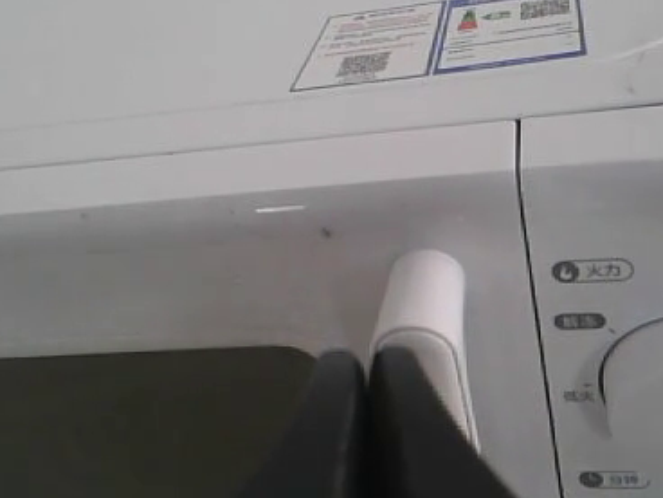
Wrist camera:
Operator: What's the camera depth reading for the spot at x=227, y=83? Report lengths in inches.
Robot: Approximately 12.0 in.
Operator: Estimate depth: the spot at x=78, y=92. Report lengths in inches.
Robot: Approximately 13.1 in.
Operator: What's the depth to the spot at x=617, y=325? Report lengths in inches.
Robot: Approximately 9.2 in.
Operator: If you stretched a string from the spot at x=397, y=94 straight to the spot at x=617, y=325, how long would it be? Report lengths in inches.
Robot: Approximately 3.6 in.
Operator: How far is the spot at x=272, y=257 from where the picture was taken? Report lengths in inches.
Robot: Approximately 9.7 in.
